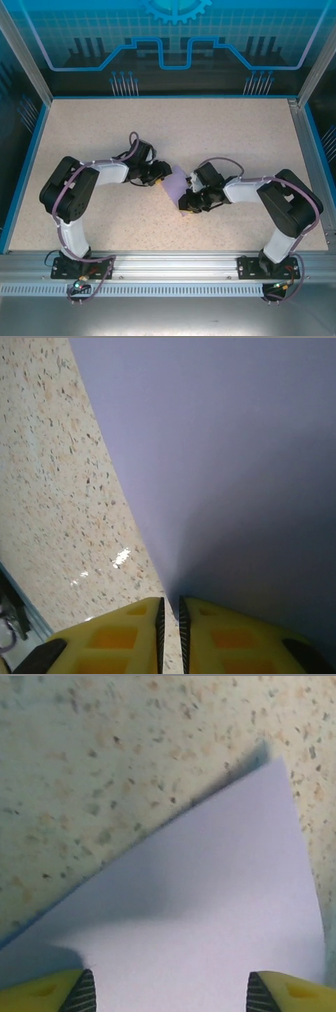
**Question:** Distance, please: fingertips to the sheet @ (196, 905). A rough figure will do.
**Answer:** Distance is 1 inch.

